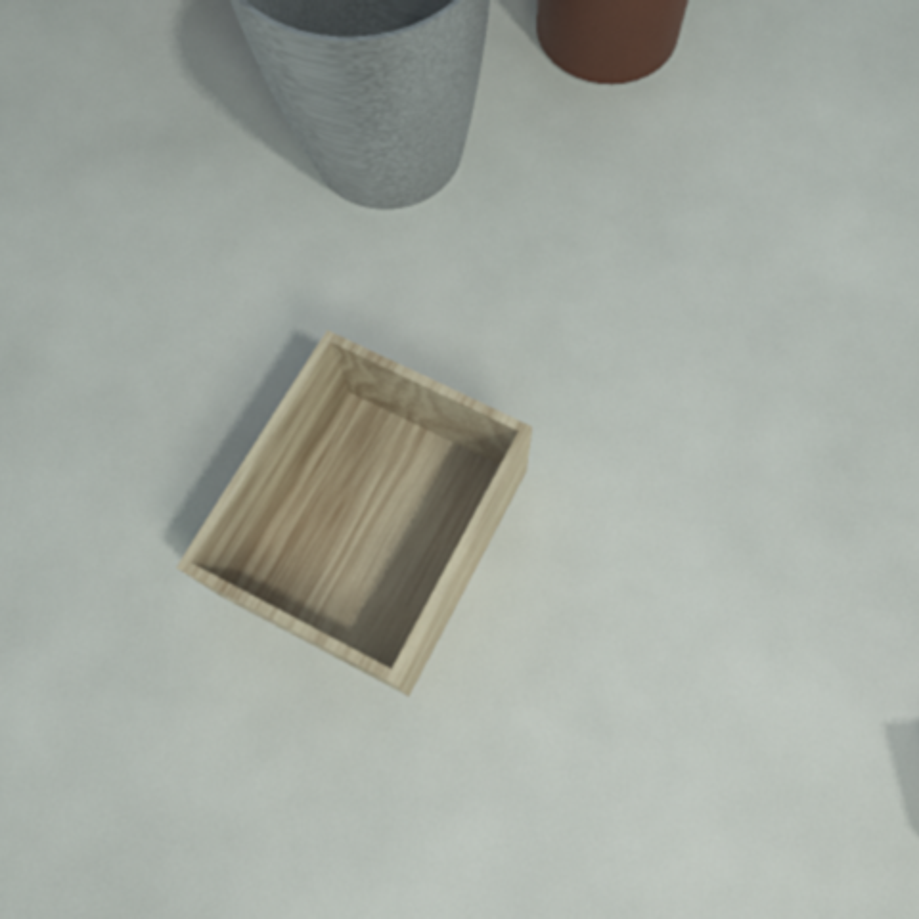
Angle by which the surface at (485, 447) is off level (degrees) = 89°
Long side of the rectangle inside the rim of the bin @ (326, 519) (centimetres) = 8 cm
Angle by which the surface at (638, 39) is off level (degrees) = 90°
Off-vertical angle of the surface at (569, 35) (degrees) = 0°
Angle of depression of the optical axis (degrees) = 71°
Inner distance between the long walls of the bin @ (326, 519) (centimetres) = 6 cm
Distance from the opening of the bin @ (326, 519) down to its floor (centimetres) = 4 cm
